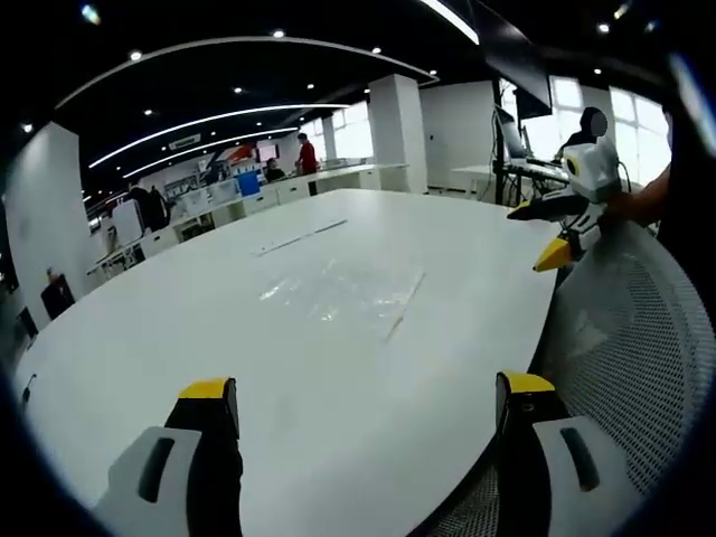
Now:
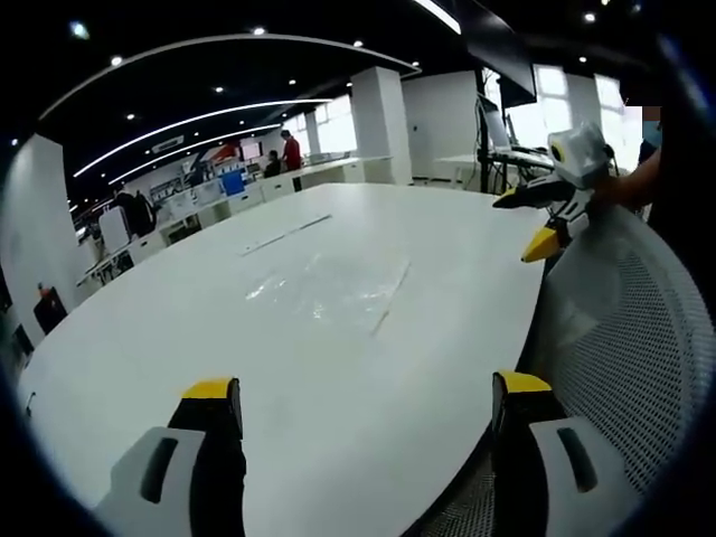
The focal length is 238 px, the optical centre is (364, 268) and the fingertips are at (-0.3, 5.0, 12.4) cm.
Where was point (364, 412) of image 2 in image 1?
[372, 416]
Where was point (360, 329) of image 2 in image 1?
[373, 334]
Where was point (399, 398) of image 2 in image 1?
[409, 404]
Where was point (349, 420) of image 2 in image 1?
[357, 423]
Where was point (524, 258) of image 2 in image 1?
[536, 267]
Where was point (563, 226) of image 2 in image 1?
[575, 238]
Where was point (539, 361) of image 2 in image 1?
[548, 374]
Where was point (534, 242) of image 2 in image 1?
[546, 251]
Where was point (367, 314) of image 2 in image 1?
[381, 320]
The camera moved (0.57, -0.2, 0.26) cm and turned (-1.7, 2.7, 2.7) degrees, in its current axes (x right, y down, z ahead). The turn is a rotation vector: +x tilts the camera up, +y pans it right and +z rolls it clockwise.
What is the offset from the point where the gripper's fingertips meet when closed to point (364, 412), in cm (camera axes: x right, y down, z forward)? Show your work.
In image 1: (372, 416)
Lens distortion: too large to triangulate
Depth by eye ≈ 18.4 cm
Right of the camera ≈ 0.0 cm
Down from the camera ≈ 12.8 cm
Offset = (right, down, depth) − fingertips = (0.0, 12.8, 18.4) − (-0.3, 5.0, 12.4) = (0.3, 7.8, 6.0) cm
Between the fingers? no
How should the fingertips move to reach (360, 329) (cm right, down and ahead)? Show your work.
In image 1: (373, 334)
Lens distortion: small
Corrected for the turn = (373, 334) rotated by (1.7, -2.7, -2.7) degrees = (365, 326)
Disparity in x = 365 − 360 = 5 px, too small to triangulate
Depth by eye ≈ 28.0 cm
Right of the camera = (x − centre x) × depth ÷ focal length = (360 − 364) × 28.0 ÷ 238 = -0.5 cm
Down from the camera = (y − centre y) × depth ÷ focal length = (329 − 268) × 28.0 ÷ 238 = 7.2 cm
Offset = (right, down, depth) − fingertips = (-0.5, 7.2, 28.0) − (-0.3, 5.0, 12.4) = (-0.2, 2.2, 15.6) cm
Between the fingers? no
